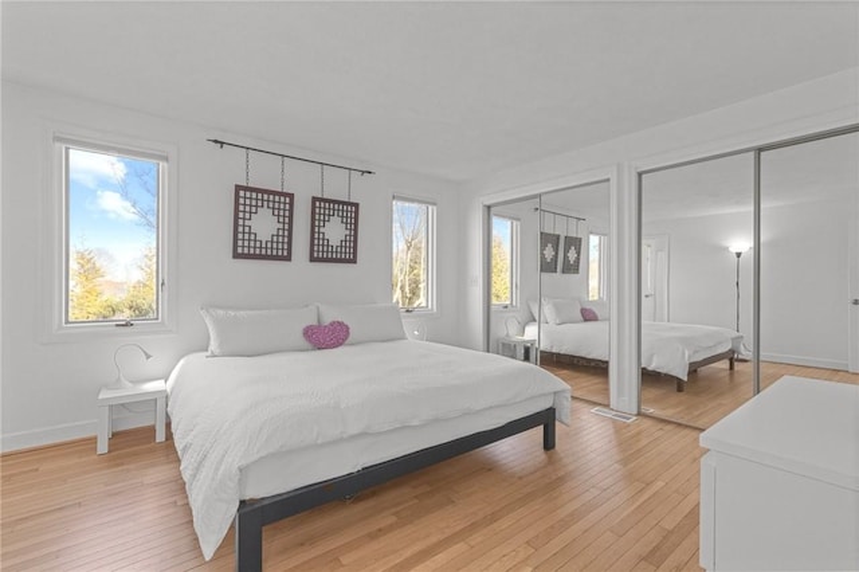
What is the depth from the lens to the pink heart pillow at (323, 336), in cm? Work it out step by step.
Edge pixels: (303, 338), (350, 330)
Physical size across the line of sight ~ 39.9 cm
Size in pixels = sqrt((350 - 303)**2 + (338 - 330)**2) = 48 px
Focal length ~ 400 px
Distance = focal length * physical size / size in pixels = 400 * 39.9 / 48 = 332.5 cm
